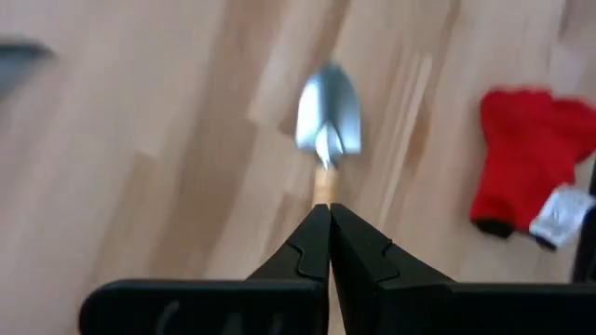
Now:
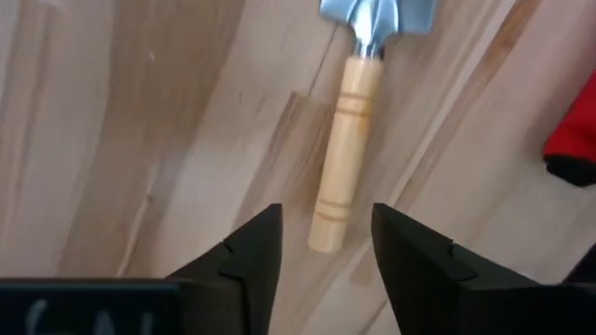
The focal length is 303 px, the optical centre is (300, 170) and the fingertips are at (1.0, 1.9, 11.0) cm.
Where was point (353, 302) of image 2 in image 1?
out of view
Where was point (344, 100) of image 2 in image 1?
[317, 194]
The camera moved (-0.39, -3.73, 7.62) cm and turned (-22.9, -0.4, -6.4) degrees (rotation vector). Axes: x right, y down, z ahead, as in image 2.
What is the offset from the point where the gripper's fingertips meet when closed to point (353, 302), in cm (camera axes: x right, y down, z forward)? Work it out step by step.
Match in image 1: out of view, so can't triangulate
Estimated depth ≈ 21.6 cm
Right of the camera = (x - centre x) * depth / focal length = (353 - 300) * 21.6 / 303 = 3.8 cm
Down from the camera = (y - centre y) * depth / focal length = (302 - 170) * 21.6 / 303 = 9.4 cm
Offset = (right, down, depth) - fingertips = (3.8, 9.4, 21.6) - (1.0, 1.9, 11.0) = (2.8, 7.5, 10.6) cm
Between the fingers? no
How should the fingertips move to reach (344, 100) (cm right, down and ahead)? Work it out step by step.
Match in image 1: (317, 194)
Lens distortion: small
Without the rotation = (317, 194) rotated by (22.9, 0.4, 6.4) degrees = (324, 72)
Shift in y = 72 - 100 = -28 px
Pixels from centre = 72 - 170 = -98 px
Depth = (focal length * move down - pixels from centre * move ahead) / shift = (303 * (-3.73) - (-98) * 7.62) / (-28) = (-1130.19 - (-746.76)) / (-28) = -383.43 / (-28) = 13.7 cm
Right of the camera = (x - centre x) * depth / focal length = (344 - 300) * 13.7 / 303 = 2.0 cm
Down from the camera = (y - centre y) * depth / focal length = (100 - 170) * 13.7 / 303 = -3.2 cm
Offset = (right, down, depth) - fingertips = (2.0, -3.2, 13.7) - (1.0, 1.9, 11.0) = (1.0, -5.1, 2.7) cm
Between the fingers? no
